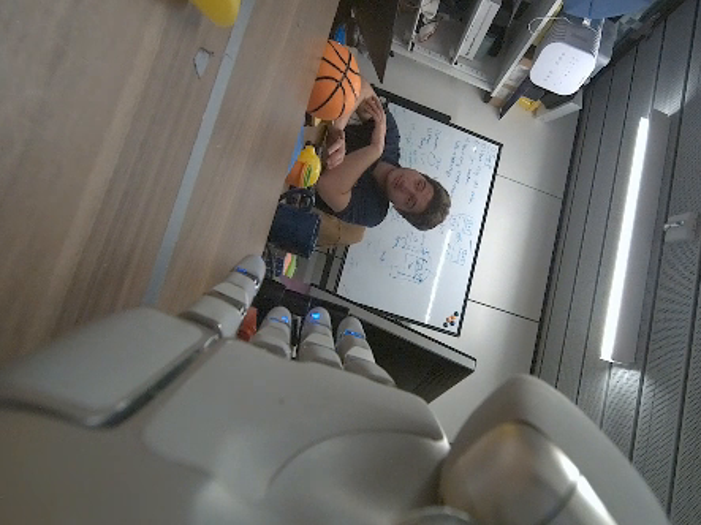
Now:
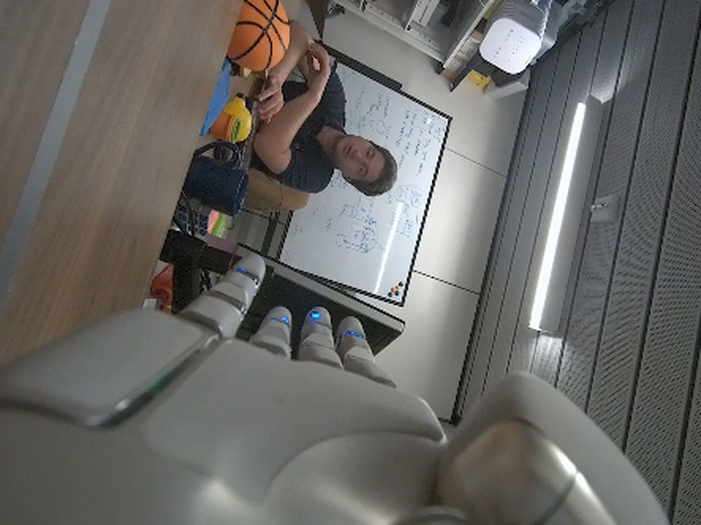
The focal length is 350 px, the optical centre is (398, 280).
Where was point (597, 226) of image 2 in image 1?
[673, 247]
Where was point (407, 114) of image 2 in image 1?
[457, 144]
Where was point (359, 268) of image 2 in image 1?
[413, 298]
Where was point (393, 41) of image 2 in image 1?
[440, 77]
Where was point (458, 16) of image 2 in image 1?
[505, 46]
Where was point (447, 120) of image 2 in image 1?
[497, 147]
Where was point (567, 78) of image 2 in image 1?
[624, 93]
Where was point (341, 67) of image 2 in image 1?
[392, 106]
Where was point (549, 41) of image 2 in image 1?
[604, 59]
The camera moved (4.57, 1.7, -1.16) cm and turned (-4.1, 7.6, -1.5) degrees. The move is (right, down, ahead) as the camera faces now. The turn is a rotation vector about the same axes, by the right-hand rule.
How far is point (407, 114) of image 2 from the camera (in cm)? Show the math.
Same point in image 1: (457, 144)
Lens distortion: small, but non-square pixels can throw off triangulation
Depth by eye ≈ 216.9 cm
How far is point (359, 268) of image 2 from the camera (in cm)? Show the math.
Same point in image 1: (413, 298)
Lens distortion: small
Without the rotation = (413, 298) rotated by (4.1, -7.6, 1.5) degrees = (366, 273)
Shift in x = 366 - 359 = 7 px, too small to triangulate
Depth by eye ≈ 205.7 cm
